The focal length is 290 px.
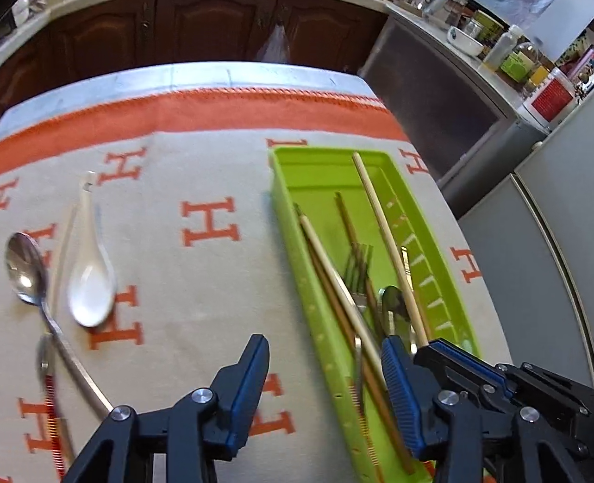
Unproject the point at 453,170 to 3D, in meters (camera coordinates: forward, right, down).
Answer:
(0.603, 0.375, -0.182)

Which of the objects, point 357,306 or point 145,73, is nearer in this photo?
point 357,306

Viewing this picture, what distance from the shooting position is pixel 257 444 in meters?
0.15

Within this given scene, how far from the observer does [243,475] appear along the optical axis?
137 millimetres

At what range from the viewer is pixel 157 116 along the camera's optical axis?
27.9cm

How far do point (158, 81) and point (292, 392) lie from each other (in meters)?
0.42

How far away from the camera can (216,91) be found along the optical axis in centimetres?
32.2

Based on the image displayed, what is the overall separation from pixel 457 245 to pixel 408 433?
0.894 feet

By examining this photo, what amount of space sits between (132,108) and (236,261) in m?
0.25

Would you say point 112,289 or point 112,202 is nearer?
point 112,289

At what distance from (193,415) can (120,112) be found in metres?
0.35

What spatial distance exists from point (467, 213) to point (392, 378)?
2.129ft

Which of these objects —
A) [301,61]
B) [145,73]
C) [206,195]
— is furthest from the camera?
[301,61]

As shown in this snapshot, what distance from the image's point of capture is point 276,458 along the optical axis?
0.15 metres

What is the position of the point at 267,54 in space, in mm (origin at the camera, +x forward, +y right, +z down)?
(784, -107, -611)

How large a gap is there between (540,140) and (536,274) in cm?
31.6

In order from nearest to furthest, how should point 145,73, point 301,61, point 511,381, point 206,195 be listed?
point 511,381
point 206,195
point 145,73
point 301,61

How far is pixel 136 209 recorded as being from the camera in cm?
21.8

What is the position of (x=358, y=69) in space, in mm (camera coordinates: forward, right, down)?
(942, 220, -675)

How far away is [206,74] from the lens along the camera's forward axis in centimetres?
35.4

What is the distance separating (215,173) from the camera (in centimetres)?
25.5

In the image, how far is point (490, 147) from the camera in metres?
0.50
